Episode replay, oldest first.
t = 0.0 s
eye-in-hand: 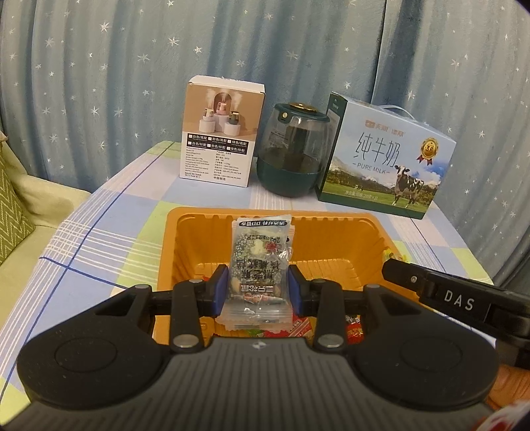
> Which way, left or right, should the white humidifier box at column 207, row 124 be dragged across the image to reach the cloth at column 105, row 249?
Left.
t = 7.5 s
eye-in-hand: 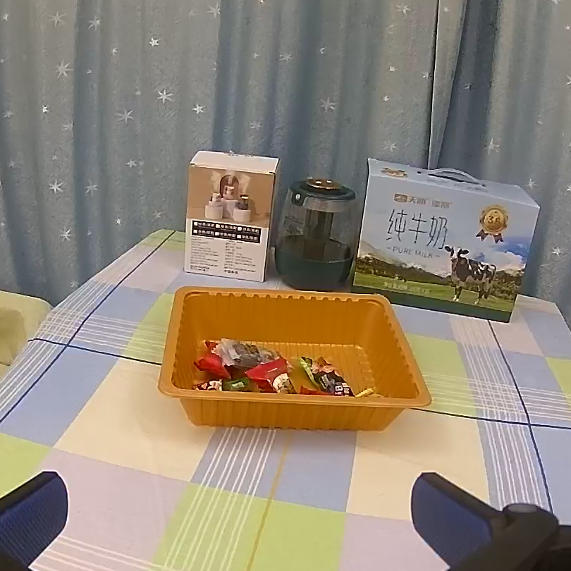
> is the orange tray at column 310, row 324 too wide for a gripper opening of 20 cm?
Yep.
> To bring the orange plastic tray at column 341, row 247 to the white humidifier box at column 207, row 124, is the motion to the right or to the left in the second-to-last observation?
Left.
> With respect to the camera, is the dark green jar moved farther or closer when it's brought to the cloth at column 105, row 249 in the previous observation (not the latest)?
Closer.
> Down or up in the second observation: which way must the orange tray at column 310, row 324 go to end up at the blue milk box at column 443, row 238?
Up.
